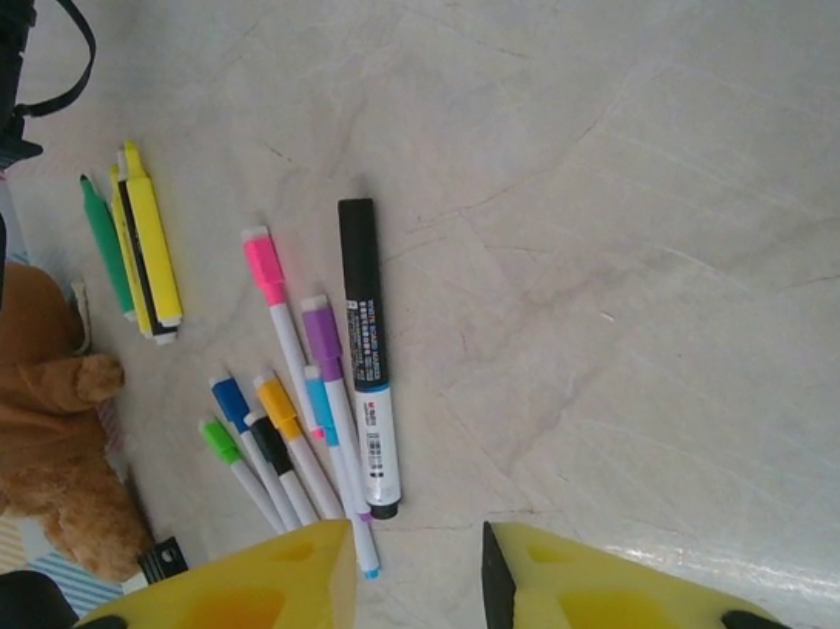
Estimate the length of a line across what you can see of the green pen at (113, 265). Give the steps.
Actual size ≈ 12.0 cm
Edge pixels: (86, 176), (131, 321)
Apparent size = √((131 - 86)² + (321 - 176)²) = 152 px
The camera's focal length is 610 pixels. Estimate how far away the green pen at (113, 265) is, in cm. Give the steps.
Distance = focal length × actual size / apparent size = 610 × 12.0 / 152 = 48.2 cm
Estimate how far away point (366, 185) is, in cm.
25.5
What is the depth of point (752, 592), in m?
0.178
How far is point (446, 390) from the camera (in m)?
0.249
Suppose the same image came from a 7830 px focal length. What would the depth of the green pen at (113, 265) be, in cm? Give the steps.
Distance = focal length × actual size / apparent size = 7830 × 12.0 / 152 = 618.2 cm
